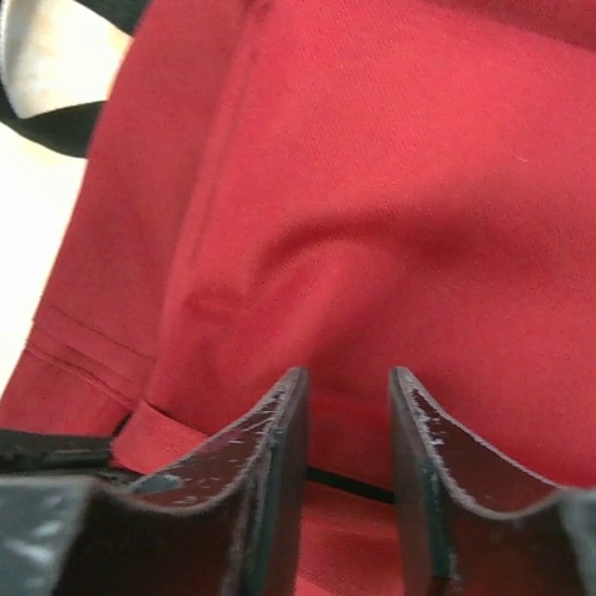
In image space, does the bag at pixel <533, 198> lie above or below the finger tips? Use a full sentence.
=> In the frame, the bag at pixel <533, 198> is above the finger tips.
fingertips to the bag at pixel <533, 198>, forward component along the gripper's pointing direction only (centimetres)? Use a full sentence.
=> Looking down the gripper's axis, the fingertips are behind the bag at pixel <533, 198> by 3.3 cm.
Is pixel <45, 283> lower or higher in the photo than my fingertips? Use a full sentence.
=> Pixel <45, 283> is higher in the photo.
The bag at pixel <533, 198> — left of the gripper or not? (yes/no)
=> no
